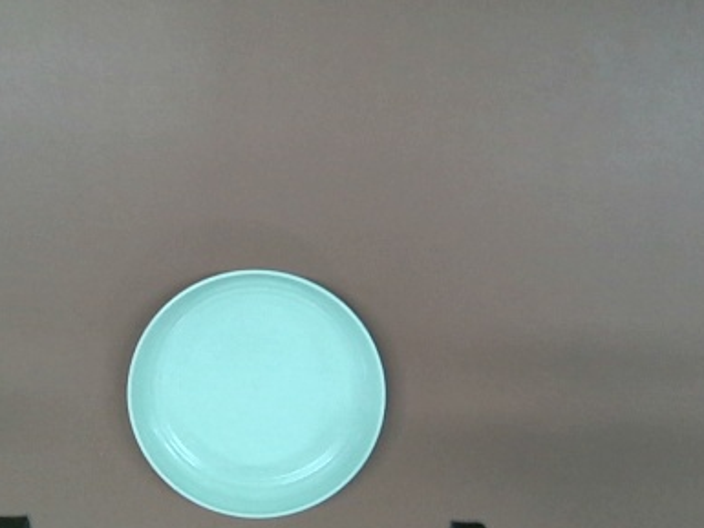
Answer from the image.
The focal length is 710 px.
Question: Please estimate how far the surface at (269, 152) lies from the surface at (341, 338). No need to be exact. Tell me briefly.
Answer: Roughly 153 millimetres in a straight line.

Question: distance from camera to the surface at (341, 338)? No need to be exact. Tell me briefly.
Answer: Maybe 551 millimetres.

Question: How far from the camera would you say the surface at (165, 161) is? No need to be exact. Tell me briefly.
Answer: Looks like 533 millimetres.

